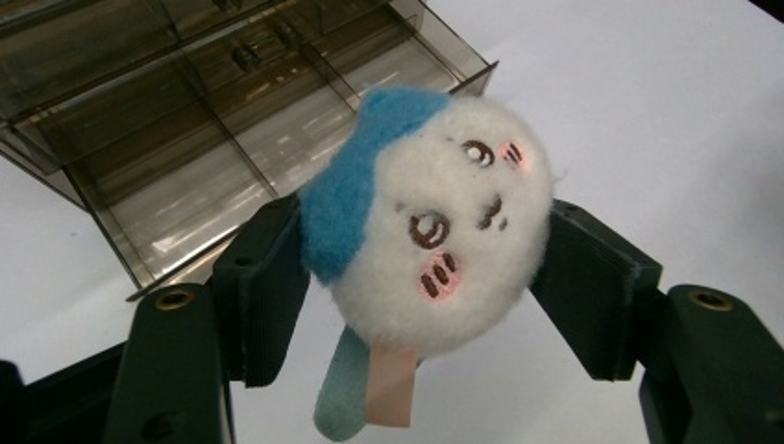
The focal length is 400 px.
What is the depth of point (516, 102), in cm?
26.5
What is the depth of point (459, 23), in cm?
29.1
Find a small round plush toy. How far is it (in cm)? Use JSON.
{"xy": [428, 198], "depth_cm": 7.1}
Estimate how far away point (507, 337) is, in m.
0.202
